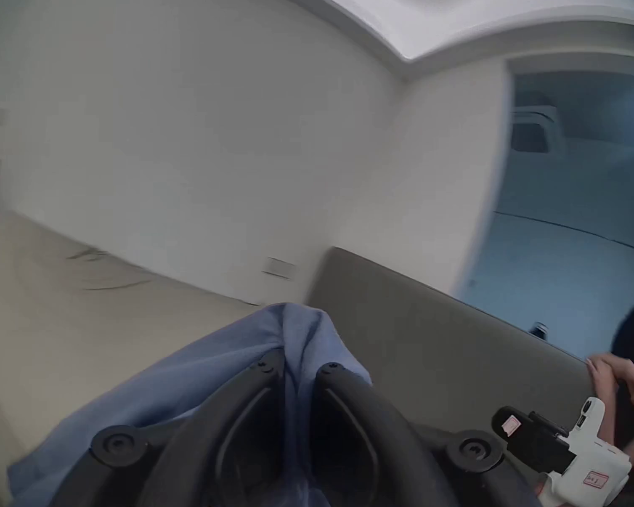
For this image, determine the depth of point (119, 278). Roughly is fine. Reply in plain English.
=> Somewhere near 82 cm.
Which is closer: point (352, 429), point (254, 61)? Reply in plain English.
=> Going with point (352, 429).
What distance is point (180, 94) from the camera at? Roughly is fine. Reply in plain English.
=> Somewhere near 90 cm.
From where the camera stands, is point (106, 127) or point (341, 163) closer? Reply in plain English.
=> point (106, 127)
